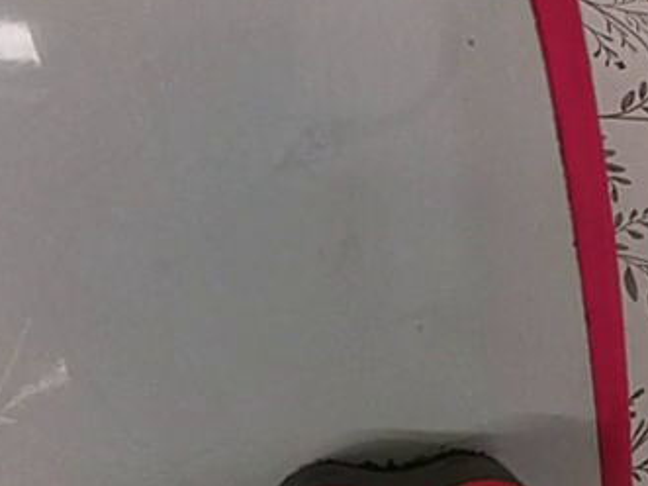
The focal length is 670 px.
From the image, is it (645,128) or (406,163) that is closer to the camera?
(406,163)

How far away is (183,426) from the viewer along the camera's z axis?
83 millimetres

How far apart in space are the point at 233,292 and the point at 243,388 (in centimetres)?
1.3

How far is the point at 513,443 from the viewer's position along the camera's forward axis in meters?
0.092

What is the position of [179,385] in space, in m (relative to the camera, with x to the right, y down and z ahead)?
(-0.018, 0.017, 0.081)

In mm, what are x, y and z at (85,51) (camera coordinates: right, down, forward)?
(-25, -20, 66)

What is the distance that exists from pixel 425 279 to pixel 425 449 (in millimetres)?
26

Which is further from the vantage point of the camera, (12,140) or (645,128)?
(645,128)

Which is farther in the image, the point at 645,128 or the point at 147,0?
the point at 645,128

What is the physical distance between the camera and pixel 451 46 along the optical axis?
0.072 metres

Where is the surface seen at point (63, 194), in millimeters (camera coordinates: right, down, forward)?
(-29, -6, 71)

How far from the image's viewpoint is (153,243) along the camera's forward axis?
0.074 m

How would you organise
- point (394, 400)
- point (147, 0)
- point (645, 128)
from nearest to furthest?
point (147, 0) < point (394, 400) < point (645, 128)

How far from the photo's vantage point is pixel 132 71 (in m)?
0.068

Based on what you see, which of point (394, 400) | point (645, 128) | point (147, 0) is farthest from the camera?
point (645, 128)

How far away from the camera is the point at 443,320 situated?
0.084 m

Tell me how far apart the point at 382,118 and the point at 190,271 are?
0.028 metres

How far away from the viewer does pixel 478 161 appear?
77mm

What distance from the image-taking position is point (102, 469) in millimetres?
84

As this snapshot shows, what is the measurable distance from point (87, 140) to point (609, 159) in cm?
18.5

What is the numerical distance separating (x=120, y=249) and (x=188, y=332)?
0.51 inches

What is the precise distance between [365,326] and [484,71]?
1.33 inches

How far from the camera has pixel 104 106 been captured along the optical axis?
69mm
